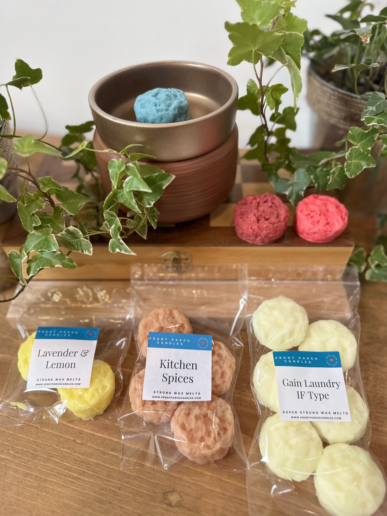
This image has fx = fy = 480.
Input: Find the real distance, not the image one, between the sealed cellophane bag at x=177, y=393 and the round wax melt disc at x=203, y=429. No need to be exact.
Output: 34 mm
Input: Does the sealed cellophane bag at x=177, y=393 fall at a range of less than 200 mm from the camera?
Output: no
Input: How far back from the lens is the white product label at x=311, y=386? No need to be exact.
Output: 360 mm
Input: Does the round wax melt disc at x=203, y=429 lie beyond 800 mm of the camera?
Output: no
